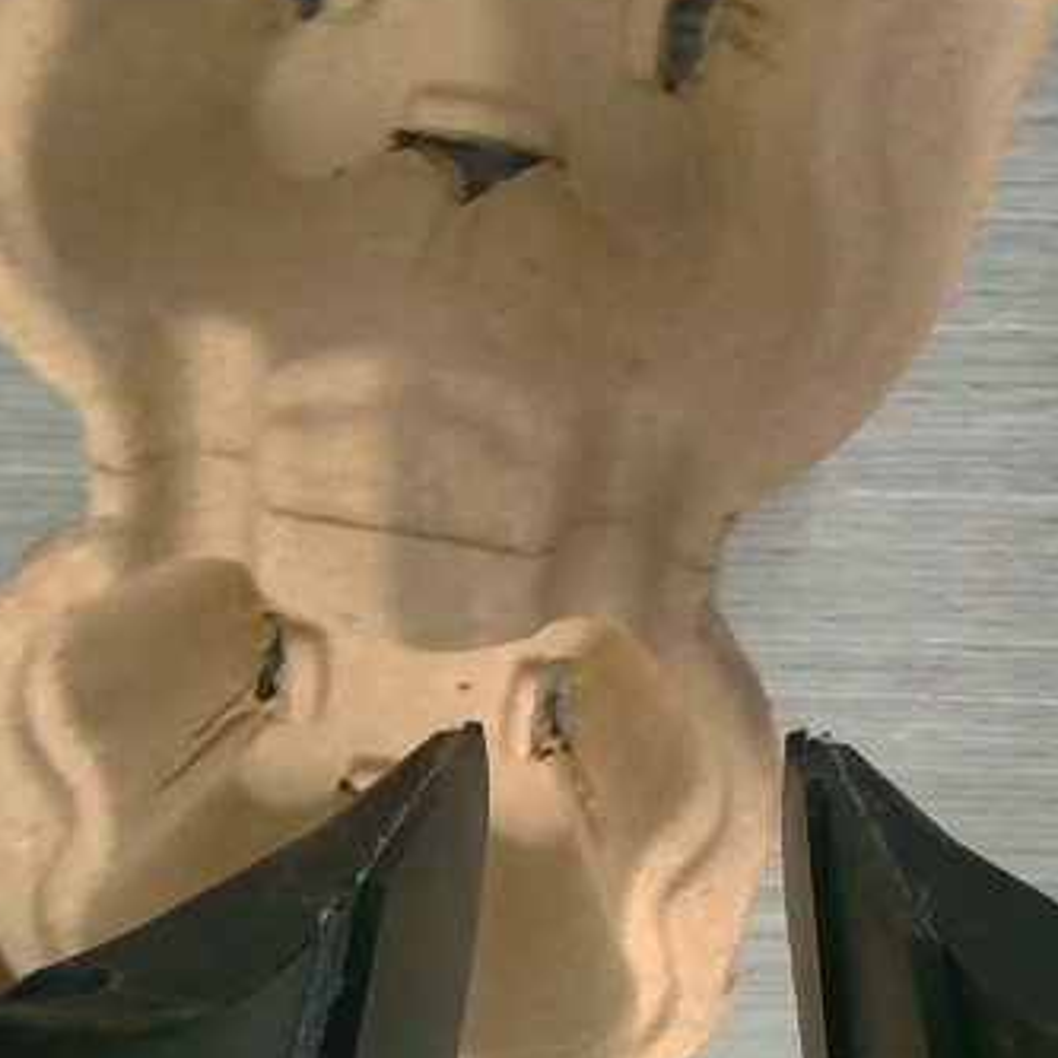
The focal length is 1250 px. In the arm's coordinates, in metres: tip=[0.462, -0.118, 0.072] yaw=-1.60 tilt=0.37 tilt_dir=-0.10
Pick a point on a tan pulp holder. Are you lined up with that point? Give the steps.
Tan pulp holder: at (436, 440)
Where the gripper would land: (638, 716)
Error right in the image ~ -0.021 m
Error up in the image ~ 0.040 m
Image right, in the arm's axes = (cos(yaw), sin(yaw)) = (cos(-1.60), sin(-1.60)) = (-0.029, -1.000)
Image up, in the arm's axes = (-sin(yaw), cos(yaw)) = (1.000, -0.029)
Move = error right * image right + error up * image up = -0.021 * (-0.029, -1.000) + 0.040 * (1.000, -0.029) = (0.041, 0.020) m
Target = tip + move = (0.462, -0.118) + (0.041, 0.020) = (0.503, -0.098) m
Distance to move = sqrt(0.041**2 + 0.020**2) = 0.046 m
Lined up (within 0.02 m)? 0.046 >= 0.02, so no
